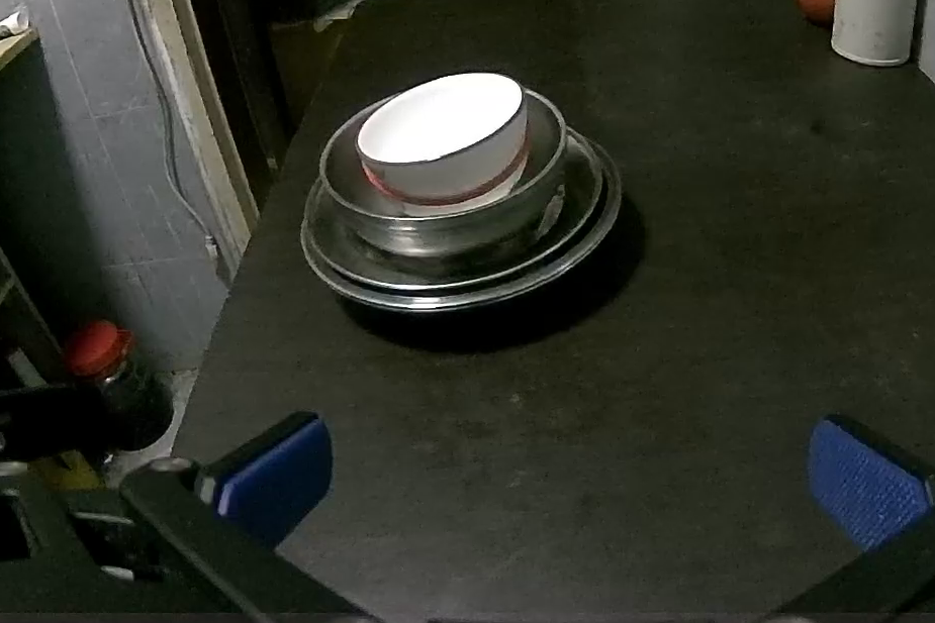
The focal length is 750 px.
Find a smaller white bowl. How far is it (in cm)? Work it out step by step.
Position in the image: (446, 142)
Opposite edges: (361, 157), (527, 126)
Apparent size = √((527 − 361)² + (157 − 126)²) = 169 px
Actual size ≈ 8.2 cm
Distance from the camera = focal length × actual size ÷ apparent size = 750 × 8.2 ÷ 169 = 36.4 cm
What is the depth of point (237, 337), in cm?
36.2
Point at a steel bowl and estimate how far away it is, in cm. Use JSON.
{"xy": [378, 219], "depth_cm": 34.2}
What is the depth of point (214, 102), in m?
1.115
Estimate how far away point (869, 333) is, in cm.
33.2
